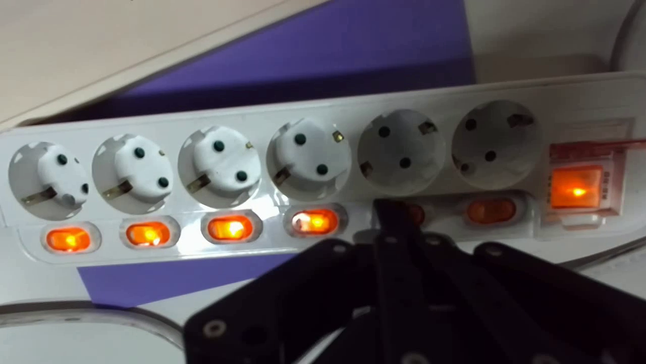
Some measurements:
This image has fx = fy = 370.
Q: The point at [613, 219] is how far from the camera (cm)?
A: 17.1 cm from the camera.
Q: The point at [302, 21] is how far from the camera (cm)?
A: 19.2 cm from the camera.
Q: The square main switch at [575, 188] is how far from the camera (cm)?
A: 17.0 cm from the camera.
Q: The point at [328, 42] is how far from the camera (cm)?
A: 19.4 cm from the camera.
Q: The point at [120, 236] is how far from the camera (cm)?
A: 18.6 cm from the camera.
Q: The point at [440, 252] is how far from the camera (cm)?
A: 12.1 cm from the camera.
